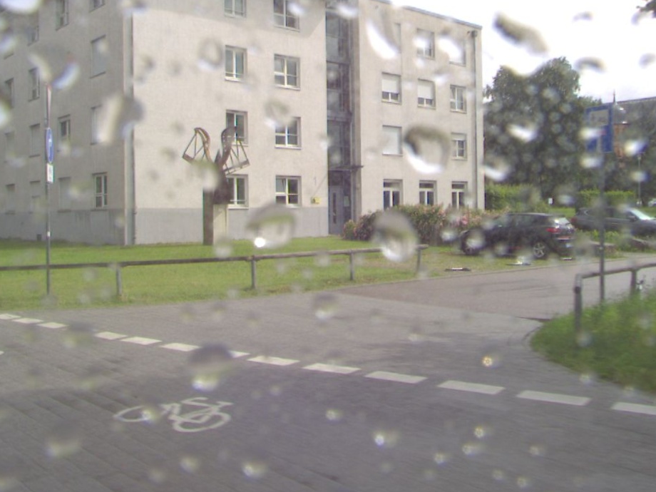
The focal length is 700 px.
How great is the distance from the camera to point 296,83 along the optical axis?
33130 mm

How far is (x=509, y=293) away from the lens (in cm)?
1369

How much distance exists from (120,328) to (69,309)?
105 inches

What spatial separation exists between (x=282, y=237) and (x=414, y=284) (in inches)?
704

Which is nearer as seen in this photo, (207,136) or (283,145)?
(207,136)

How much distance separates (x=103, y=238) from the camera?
29.0 metres

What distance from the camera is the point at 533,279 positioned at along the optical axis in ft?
53.5

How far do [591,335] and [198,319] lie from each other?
5.23 metres

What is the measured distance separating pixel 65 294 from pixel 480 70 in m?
34.6

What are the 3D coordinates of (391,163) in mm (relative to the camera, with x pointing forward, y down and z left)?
(37205, -4247, -3397)

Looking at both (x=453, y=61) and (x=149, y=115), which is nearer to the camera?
(x=149, y=115)

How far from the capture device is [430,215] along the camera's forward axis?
28325 millimetres

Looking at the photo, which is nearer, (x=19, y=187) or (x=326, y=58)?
(x=326, y=58)

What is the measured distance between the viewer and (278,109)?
105ft

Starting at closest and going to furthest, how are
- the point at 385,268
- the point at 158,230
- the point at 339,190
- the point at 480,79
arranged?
the point at 385,268 → the point at 158,230 → the point at 339,190 → the point at 480,79

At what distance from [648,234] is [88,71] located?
78.0ft

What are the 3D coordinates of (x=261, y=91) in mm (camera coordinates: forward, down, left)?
(31381, -6749, 3025)

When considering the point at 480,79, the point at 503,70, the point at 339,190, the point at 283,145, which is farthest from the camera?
the point at 503,70

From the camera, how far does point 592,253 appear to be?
22.9m

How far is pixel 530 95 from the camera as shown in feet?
246

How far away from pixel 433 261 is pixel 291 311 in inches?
444

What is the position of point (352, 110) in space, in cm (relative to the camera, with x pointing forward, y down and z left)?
(3603, -679, -127)

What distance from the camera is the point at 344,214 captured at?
118 ft
